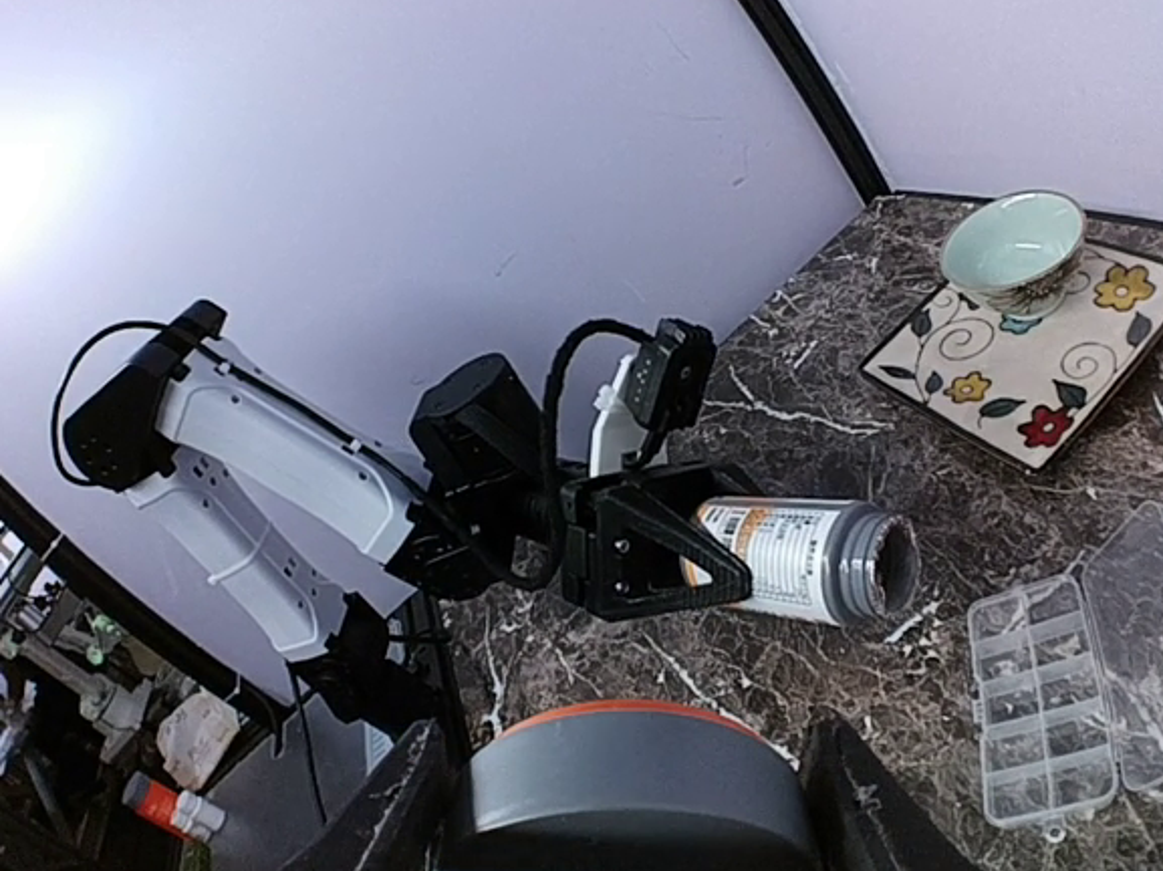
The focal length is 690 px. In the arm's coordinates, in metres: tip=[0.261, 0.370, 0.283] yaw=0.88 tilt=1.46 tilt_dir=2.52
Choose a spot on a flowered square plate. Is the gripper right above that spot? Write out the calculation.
Flowered square plate: pixel (1014, 384)
Going straight down, the gripper lands: below the image
Offset right in the image: about 0.152 m
Offset up in the image: about 0.322 m
Image right, in the arm's axes = (cos(yaw), sin(yaw)) = (cos(0.88), sin(0.88)) = (0.637, 0.771)
Image up, in the arm's axes = (-sin(yaw), cos(yaw)) = (-0.771, 0.637)
Move = offset right * image right + offset up * image up = 0.152 * (0.637, 0.771) + 0.322 * (-0.771, 0.637) = (-0.151, 0.322) m
New position = tip + move = (0.261, 0.370) + (-0.151, 0.322) = (0.110, 0.692) m
Length of the move = sqrt((-0.151)^2 + 0.322^2) = 0.356 m
Lined up (within 0.02 m)? 0.356 >= 0.02, so no
